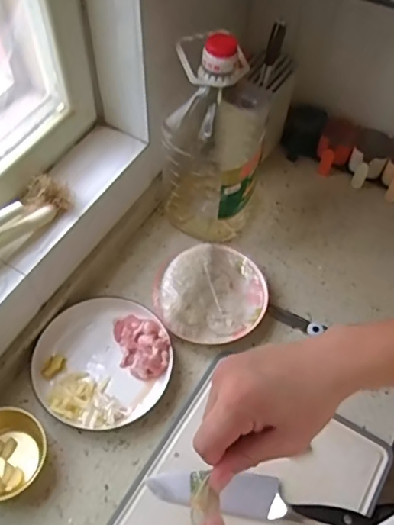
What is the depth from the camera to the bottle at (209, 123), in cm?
81.6
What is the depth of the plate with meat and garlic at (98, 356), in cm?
77.7
